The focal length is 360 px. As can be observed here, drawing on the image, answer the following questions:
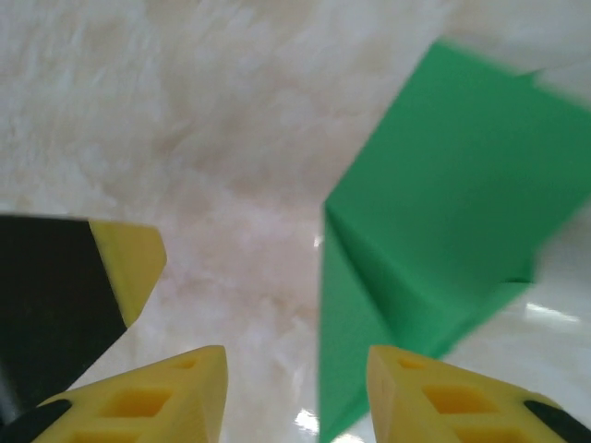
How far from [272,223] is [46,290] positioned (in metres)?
0.140

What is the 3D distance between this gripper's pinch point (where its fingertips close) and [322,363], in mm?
101

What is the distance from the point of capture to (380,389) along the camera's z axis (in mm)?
80

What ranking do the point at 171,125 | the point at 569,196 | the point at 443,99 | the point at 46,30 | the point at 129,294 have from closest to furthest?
the point at 129,294
the point at 569,196
the point at 443,99
the point at 171,125
the point at 46,30

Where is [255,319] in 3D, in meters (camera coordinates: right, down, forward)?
(-0.024, 0.055, 0.213)

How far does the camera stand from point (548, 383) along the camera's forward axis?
5.85 inches

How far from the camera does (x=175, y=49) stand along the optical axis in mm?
264

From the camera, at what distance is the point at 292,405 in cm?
19.8

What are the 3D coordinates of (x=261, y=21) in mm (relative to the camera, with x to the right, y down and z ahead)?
(-22, -131, 232)

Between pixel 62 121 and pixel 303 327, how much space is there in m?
0.284

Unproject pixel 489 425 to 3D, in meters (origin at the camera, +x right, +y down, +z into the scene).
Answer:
(0.031, 0.032, 0.057)

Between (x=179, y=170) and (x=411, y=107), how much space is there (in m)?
0.156

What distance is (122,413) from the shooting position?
0.069 m

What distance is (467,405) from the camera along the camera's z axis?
0.229 ft

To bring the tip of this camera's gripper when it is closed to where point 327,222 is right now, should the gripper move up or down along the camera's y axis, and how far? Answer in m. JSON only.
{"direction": "up", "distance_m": 0.037}

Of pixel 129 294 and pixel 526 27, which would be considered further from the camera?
pixel 526 27

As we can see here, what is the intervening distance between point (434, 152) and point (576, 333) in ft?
0.317

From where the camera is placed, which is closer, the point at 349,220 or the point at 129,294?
the point at 129,294

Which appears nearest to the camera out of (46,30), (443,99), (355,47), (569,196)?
(569,196)

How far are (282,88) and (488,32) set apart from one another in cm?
11.2

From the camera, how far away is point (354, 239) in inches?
7.33

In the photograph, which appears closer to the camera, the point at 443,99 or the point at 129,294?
the point at 129,294

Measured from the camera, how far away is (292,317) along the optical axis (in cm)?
20.3

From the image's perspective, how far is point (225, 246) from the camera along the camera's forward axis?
0.227m

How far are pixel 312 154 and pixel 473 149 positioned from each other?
0.272 ft

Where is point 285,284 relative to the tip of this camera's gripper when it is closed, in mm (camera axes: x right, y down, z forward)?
(-6, -2, 113)

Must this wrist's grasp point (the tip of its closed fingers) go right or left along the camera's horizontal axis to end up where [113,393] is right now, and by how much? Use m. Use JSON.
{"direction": "left", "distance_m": 0.035}
